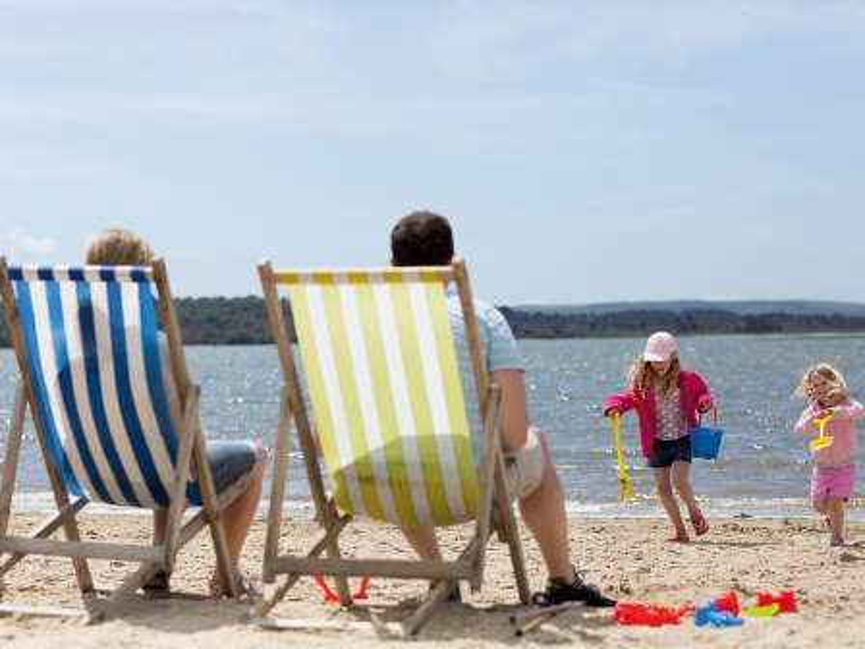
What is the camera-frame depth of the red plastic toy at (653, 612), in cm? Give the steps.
Edge pixels: (613, 609), (691, 613)
Actual size across the view ≈ 24.1 cm
Size in the image = √((691 − 613)² + (613 − 609)²) = 78 px
Focal length ≈ 2770 px
Depth = focal length × actual size ÷ size in the image = 2770 × 24.1 ÷ 78 = 855.9 cm
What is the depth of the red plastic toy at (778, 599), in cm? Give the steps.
Edge pixels: (756, 601), (797, 601)
Actual size across the view ≈ 13.6 cm
Size in the image = 797 − 756 = 41 px
Depth = focal length × actual size ÷ size in the image = 2770 × 13.6 ÷ 41 = 918.8 cm
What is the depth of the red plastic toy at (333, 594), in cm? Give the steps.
Edge pixels: (315, 583), (371, 584)
Actual size across the view ≈ 19.6 cm
Size in the image = √((371 − 315)² + (584 − 583)²) = 56 px
Depth = focal length × actual size ÷ size in the image = 2770 × 19.6 ÷ 56 = 969.5 cm
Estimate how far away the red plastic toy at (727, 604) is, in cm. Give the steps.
Edge pixels: (714, 603), (740, 603)
Actual size across the view ≈ 8.4 cm
Size in the image = 740 − 714 = 26 px
Depth = focal length × actual size ÷ size in the image = 2770 × 8.4 ÷ 26 = 894.9 cm
